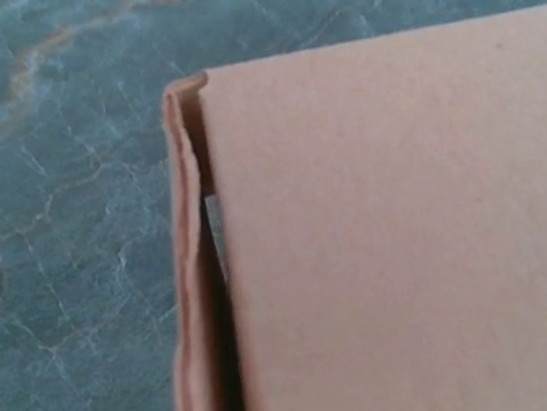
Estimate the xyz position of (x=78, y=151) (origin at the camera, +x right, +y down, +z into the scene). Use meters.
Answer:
(-0.056, -0.015, 0.184)

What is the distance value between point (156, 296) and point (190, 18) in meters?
0.100

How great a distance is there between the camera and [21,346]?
0.507 feet

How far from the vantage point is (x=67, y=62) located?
0.196 m

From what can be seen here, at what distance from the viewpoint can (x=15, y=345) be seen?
0.154 m

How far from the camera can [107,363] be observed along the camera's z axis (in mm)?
160

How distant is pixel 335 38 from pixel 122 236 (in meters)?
0.114

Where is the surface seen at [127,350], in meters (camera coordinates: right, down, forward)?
(-0.038, 0.037, 0.163)

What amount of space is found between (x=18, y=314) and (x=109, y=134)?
6.0 cm

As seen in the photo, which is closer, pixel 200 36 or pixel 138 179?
pixel 138 179

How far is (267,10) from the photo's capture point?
233 millimetres

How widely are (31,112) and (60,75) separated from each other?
0.016m

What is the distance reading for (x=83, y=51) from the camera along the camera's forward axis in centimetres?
19.9

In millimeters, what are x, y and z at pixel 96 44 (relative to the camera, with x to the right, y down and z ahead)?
(-56, -51, 202)

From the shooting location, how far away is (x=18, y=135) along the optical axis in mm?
179

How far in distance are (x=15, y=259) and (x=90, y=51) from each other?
0.073 meters

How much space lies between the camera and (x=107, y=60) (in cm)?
20.1

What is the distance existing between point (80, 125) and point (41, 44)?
0.031 m

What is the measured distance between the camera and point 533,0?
291 millimetres
